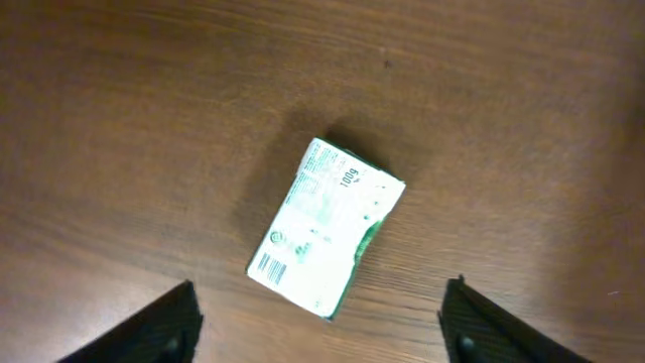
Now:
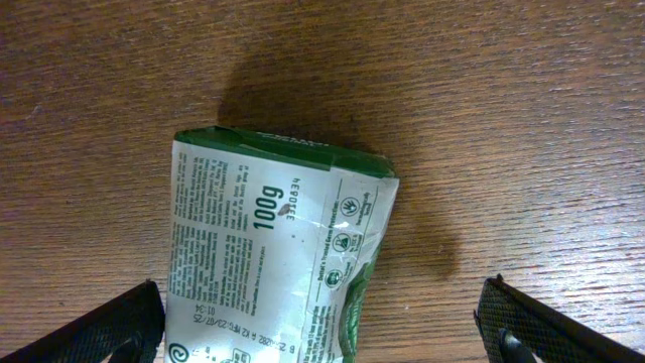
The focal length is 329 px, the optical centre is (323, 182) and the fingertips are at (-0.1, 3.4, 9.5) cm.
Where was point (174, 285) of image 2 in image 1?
[290, 200]
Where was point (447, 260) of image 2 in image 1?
[413, 244]
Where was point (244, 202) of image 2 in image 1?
[339, 172]
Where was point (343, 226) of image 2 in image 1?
[377, 195]
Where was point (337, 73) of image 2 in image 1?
[387, 136]
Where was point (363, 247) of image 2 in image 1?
[382, 209]
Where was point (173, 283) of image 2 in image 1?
[290, 199]
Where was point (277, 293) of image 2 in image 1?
[339, 216]
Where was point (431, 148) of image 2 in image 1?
[420, 183]
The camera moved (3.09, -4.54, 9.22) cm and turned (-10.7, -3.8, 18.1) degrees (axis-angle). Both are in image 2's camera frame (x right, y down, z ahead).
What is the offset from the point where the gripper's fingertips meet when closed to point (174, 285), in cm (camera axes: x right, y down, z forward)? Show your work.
Same point in image 1: (290, 200)
Lens distortion: small
Without the rotation = (290, 200) rotated by (10.7, 3.8, -18.1) degrees = (309, 145)
Parallax in y = 145 − 285 = -140 px
Pixels from centre = 145 − 182 = -37 px
Depth = (focal length × move down − pixels from centre × move ahead) / parallax = (329 × (-4.54) − (-37) × 9.22) / (-140) = (-1493.66 − (-341.14)) / (-140) = -1152.52 / (-140) = 8.2 cm
Right of the camera = (x − centre x) × depth / focal length = (174 − 323) × 8.2 / 329 = -3.7 cm
Down from the camera = (y − centre y) × depth / focal length = (285 − 182) × 8.2 / 329 = 2.6 cm
From the fingertips = (right, down, depth) − fingertips = (-3.7, 2.6, 8.2) − (-0.1, 3.4, 9.5) = (-3.6, -0.8, -1.3) cm
If I closed now, would that point be between the fingertips? maybe
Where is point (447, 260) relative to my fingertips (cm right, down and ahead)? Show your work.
Same point in image 1: (413, 244)
Lens distortion: small
Without the rotation = (413, 244) rotated by (10.7, 3.8, -18.1) degrees = (441, 149)
Parallax in y = 149 − 260 = -111 px
Pixels from centre = 149 − 182 = -33 px
Depth = (focal length × move down − pixels from centre × move ahead) / parallax = (329 × (-4.54) − (-33) × 9.22) / (-111) = (-1493.66 − (-304.26)) / (-111) = -1189.4 / (-111) = 10.7 cm
Right of the camera = (x − centre x) × depth / focal length = (447 − 323) × 10.7 / 329 = 4.0 cm
Down from the camera = (y − centre y) × depth / focal length = (260 − 182) × 10.7 / 329 = 2.5 cm
From the fingertips = (right, down, depth) − fingertips = (4.0, 2.5, 10.7) − (-0.1, 3.4, 9.5) = (4.1, -0.9, 1.2) cm
If I closed now, would that point be between the fingertips? maybe
